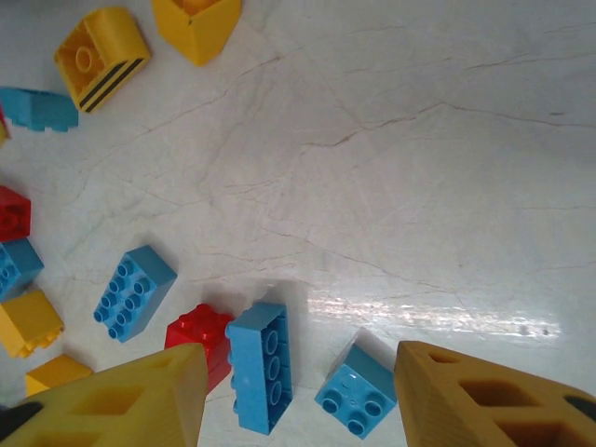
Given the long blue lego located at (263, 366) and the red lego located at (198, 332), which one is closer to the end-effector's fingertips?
the long blue lego
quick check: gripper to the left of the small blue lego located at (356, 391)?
yes
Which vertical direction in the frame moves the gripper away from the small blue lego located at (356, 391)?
up
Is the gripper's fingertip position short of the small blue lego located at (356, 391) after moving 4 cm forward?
yes
